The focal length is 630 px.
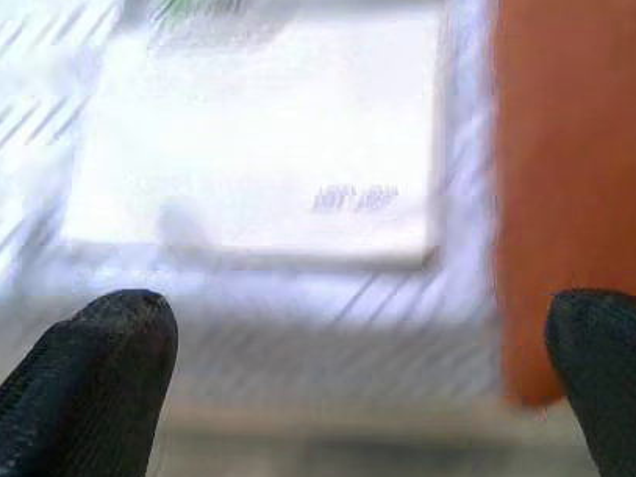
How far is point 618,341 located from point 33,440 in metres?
0.07

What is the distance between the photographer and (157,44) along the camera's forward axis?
0.36 m

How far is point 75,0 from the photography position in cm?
39.6

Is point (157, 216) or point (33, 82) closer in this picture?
point (157, 216)

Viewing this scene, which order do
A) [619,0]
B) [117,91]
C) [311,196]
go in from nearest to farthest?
[619,0] → [311,196] → [117,91]

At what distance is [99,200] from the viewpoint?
0.34 m

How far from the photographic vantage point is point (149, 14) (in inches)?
14.77

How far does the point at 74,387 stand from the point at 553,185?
176 millimetres

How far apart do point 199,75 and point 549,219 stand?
8.48 inches

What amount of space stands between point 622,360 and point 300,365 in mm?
294

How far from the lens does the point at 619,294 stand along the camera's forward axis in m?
0.09

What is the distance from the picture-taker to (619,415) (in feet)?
0.27

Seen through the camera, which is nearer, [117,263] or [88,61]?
[117,263]

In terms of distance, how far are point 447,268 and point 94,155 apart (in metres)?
0.20

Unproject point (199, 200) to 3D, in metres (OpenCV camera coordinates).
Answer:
(-0.060, -0.019, 0.322)

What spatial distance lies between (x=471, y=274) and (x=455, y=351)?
55mm

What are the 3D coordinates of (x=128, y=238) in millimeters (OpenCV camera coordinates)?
(-97, 0, 326)

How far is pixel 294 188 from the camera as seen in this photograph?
1.021 ft

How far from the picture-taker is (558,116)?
0.21m

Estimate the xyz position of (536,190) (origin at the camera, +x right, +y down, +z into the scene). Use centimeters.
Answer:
(7.4, -1.6, 21.6)

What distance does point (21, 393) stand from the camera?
0.07 metres

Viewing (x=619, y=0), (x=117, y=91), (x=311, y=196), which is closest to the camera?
(x=619, y=0)

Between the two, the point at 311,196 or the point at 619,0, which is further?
the point at 311,196
